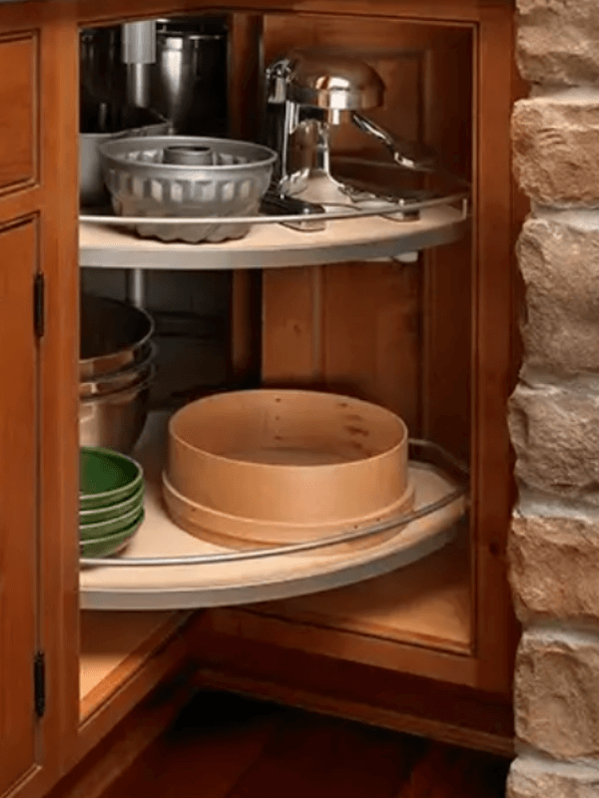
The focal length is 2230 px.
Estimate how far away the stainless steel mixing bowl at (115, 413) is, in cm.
247.7
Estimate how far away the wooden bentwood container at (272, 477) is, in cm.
243.1
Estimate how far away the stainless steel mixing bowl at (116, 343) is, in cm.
259.5
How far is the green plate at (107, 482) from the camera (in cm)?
242.7
